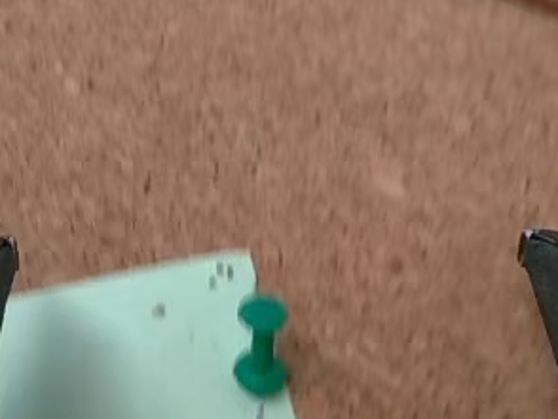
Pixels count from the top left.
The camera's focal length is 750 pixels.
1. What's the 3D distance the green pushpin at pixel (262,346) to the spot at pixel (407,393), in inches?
Approximately 0.8in.
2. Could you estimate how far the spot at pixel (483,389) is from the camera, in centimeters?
Approximately 10.9cm.
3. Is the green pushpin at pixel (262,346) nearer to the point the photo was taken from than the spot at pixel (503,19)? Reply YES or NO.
YES.
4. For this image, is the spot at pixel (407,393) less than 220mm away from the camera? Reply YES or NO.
YES.
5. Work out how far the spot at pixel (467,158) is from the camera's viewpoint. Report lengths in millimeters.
Approximately 137mm.
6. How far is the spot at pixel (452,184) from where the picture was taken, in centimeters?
Approximately 13.3cm.
